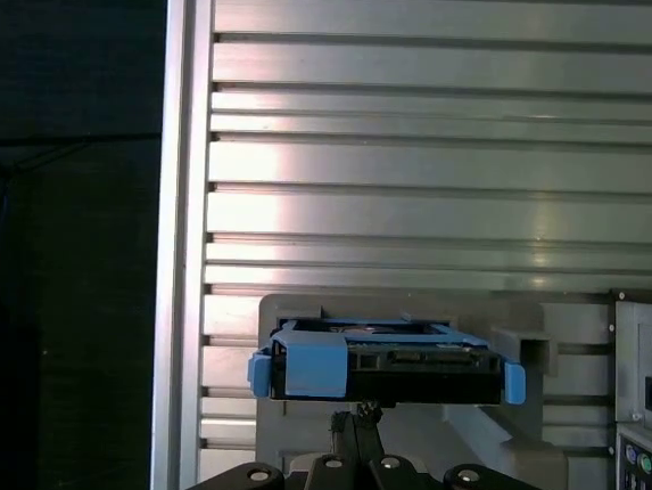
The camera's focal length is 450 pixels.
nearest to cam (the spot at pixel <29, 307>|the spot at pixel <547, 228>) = spot at pixel <547, 228>
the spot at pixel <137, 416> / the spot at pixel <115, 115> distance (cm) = 79.3
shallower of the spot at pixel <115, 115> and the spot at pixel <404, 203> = spot at pixel <404, 203>
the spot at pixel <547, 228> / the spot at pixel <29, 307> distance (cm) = 127.1
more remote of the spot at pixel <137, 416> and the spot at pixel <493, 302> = spot at pixel <137, 416>
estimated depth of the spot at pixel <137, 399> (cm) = 114.8
